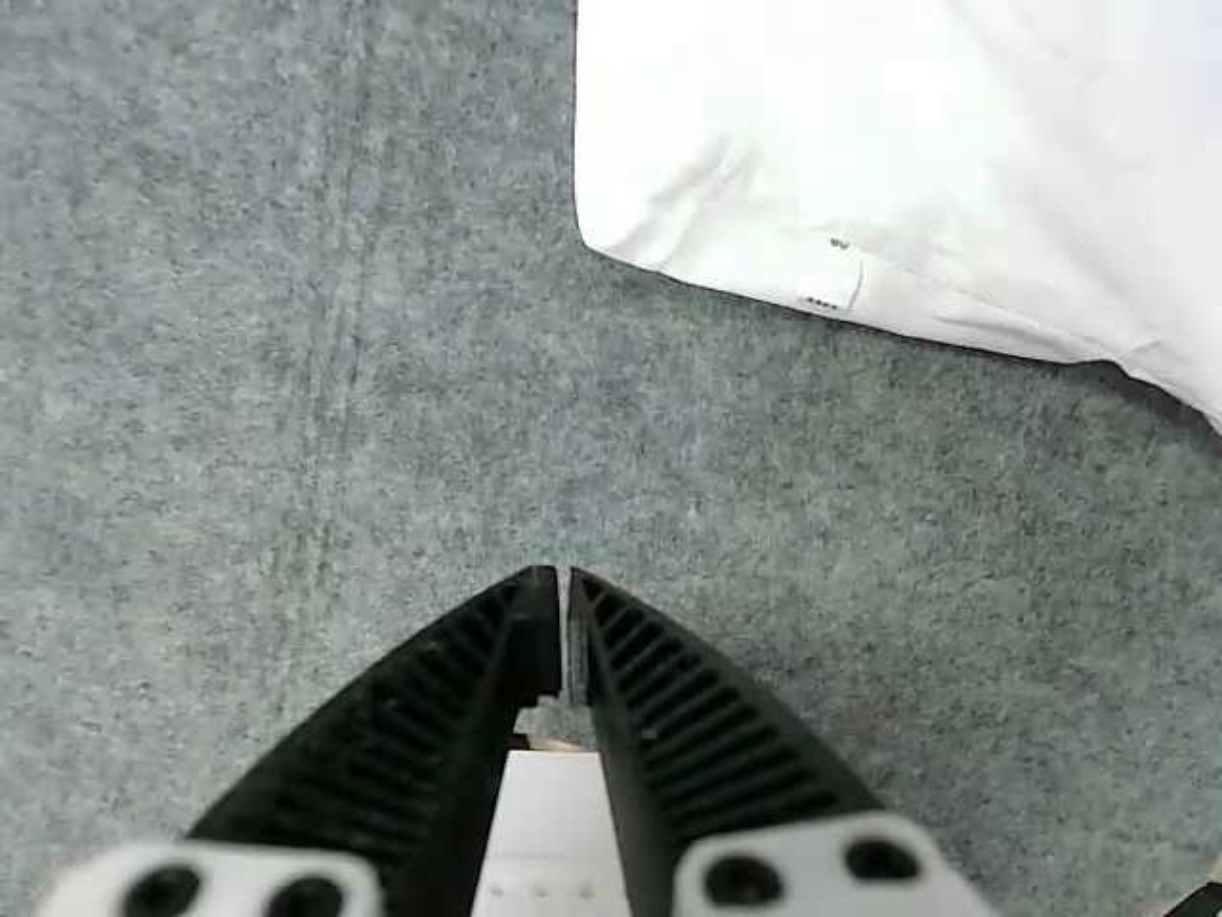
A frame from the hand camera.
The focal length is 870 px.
Seen from the camera, the small label at <827, 291> lies at a depth of 8.5 in.
The physical width of the small label at <827, 291> comes out to 0.6 in.
Judging by eye, the white shirt at <919, 134> is 8.1 in from the camera.
